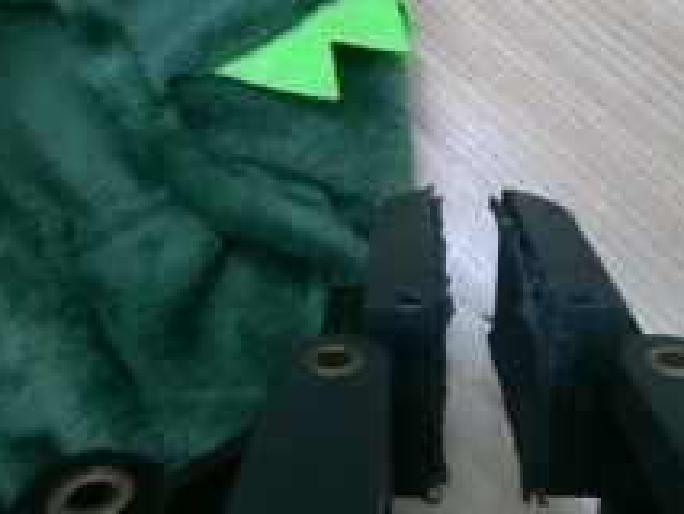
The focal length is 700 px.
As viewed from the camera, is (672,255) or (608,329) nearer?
(608,329)

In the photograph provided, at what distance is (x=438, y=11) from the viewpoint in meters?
0.153

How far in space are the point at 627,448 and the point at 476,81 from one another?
94mm

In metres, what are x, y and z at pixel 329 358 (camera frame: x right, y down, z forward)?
(-0.001, 0.010, 0.071)

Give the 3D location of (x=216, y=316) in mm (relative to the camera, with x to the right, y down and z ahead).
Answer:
(-20, 9, 115)

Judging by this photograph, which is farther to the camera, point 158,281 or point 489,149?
point 489,149

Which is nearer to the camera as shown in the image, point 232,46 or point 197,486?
point 197,486

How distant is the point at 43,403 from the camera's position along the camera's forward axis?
10.1 cm

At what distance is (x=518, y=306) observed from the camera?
0.092 meters

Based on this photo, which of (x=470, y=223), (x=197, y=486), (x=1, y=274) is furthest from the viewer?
(x=470, y=223)

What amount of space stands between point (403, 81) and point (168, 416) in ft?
0.251

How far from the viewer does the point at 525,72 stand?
0.144m

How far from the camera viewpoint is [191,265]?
11.6 cm

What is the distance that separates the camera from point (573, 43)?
0.144 metres

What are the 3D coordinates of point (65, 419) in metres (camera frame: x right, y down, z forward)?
(-0.037, 0.022, 0.100)

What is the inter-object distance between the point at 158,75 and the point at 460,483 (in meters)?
0.094

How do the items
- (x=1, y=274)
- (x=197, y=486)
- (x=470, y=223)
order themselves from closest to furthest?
(x=197, y=486), (x=1, y=274), (x=470, y=223)

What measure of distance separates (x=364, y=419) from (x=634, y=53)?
11.5 centimetres

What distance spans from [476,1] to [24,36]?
0.099m

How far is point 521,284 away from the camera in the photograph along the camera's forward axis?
9.1 centimetres

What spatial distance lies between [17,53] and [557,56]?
0.377ft

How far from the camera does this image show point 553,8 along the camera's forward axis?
14.8cm

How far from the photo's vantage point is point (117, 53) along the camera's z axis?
0.142 m
